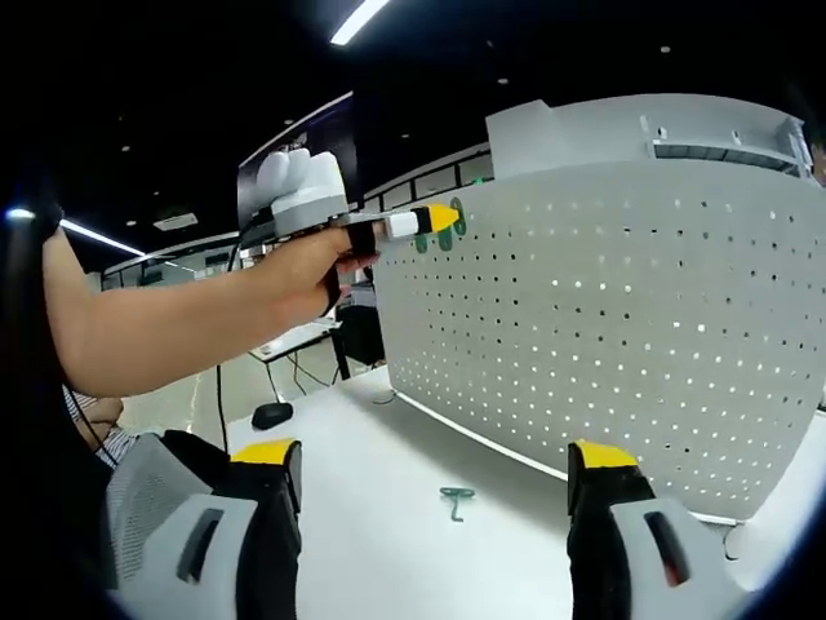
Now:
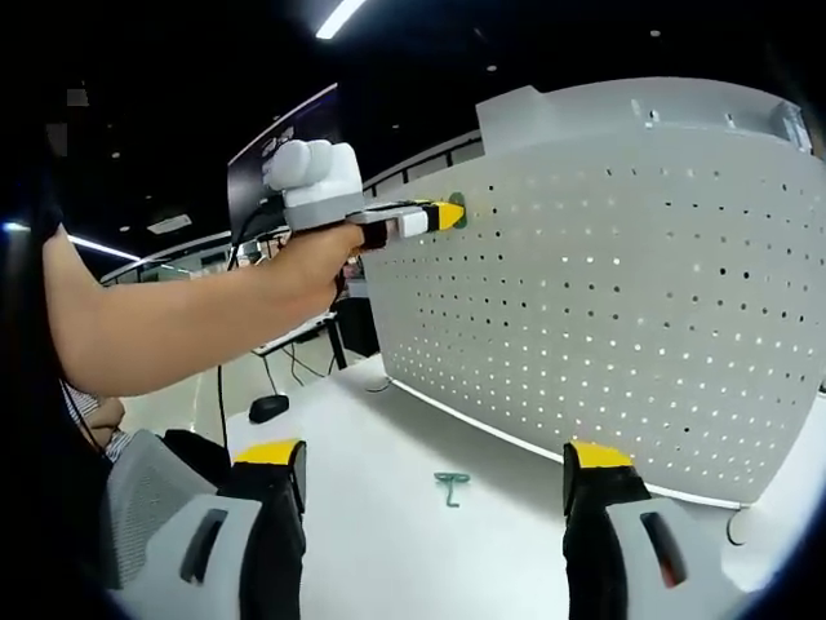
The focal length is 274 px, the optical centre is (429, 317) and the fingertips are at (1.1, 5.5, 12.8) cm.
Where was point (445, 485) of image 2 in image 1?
[450, 499]
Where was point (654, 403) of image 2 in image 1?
[657, 425]
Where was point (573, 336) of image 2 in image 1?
[581, 359]
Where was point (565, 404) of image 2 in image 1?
[571, 424]
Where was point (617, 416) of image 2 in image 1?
[621, 437]
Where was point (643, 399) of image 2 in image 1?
[646, 421]
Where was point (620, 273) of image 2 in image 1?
[626, 299]
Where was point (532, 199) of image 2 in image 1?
[532, 224]
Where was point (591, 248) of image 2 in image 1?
[592, 272]
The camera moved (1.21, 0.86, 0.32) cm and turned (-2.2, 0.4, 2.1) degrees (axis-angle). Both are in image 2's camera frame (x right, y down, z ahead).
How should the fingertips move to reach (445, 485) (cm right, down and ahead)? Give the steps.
Match in image 1: (450, 499)
Lens distortion: too large to triangulate
Depth ≈ 29.7 cm
Right of the camera ≈ 2.0 cm
Down from the camera ≈ 21.2 cm
From the fingertips = (right, down, depth) − fingertips = (2.0, 21.2, 29.7) − (1.1, 5.5, 12.8) = (0.9, 15.7, 16.9) cm
Between the fingers? no
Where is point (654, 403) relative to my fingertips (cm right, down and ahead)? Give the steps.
Match in image 1: (657, 425)
Lens distortion: too large to triangulate
Depth ≈ 18.8 cm
Right of the camera ≈ 22.0 cm
Down from the camera ≈ 8.4 cm
From the fingertips = (right, down, depth) − fingertips = (22.0, 8.4, 18.8) − (1.1, 5.5, 12.8) = (20.9, 2.9, 6.0) cm
Between the fingers? no
